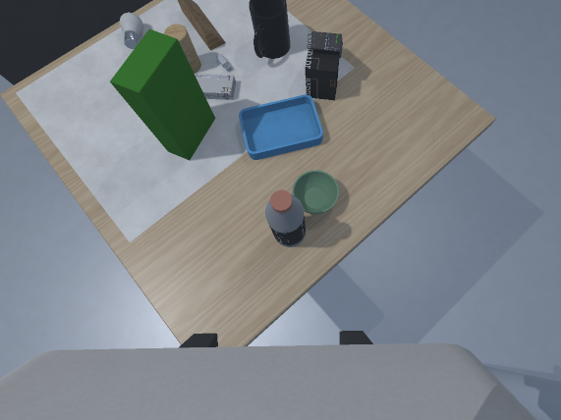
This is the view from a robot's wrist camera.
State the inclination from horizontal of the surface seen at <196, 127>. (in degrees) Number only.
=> 90
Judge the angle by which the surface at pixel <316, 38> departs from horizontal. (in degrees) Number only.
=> 38
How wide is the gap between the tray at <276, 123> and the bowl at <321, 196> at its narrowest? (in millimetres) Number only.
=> 66
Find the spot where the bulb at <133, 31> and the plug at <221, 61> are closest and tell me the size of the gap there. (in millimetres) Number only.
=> 169
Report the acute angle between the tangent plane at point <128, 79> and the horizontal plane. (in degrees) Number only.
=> 0
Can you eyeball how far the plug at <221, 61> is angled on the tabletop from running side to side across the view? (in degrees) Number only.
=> 55
